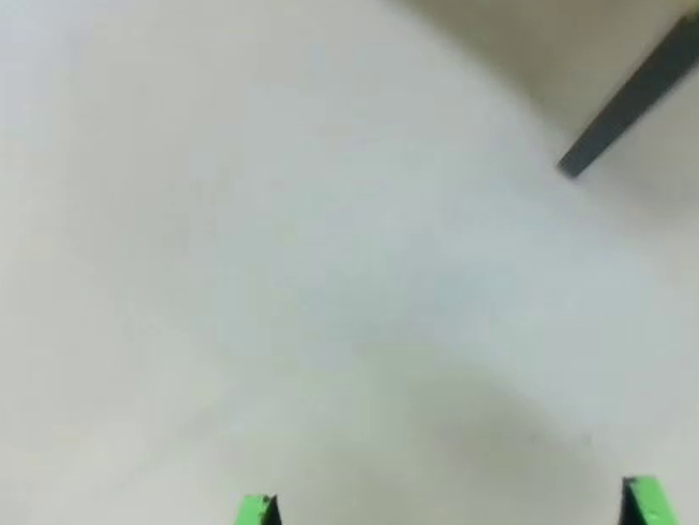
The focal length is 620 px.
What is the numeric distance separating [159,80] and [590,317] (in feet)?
0.750

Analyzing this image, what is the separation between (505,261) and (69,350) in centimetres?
21.1

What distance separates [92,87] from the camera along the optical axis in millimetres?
289

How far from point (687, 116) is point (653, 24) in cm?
4.7

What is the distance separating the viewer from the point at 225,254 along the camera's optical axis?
276 millimetres

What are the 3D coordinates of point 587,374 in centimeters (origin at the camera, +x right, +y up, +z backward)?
(10.4, -4.7, -25.5)

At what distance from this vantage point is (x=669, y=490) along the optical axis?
0.806ft

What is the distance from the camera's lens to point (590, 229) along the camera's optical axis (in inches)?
10.21

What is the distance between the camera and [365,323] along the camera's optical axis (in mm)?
268

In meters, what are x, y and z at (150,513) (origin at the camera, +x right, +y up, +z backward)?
(-0.098, -0.120, -0.274)

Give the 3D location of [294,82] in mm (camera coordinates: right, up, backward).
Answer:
(-26, 83, -277)

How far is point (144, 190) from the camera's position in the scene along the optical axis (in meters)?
0.282

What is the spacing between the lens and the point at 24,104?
0.293 m

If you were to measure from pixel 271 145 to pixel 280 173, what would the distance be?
0.044 ft

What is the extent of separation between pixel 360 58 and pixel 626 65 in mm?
122

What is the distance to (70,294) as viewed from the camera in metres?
0.284

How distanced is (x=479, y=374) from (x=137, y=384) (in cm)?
15.9

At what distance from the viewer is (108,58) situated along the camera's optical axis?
28.9 cm
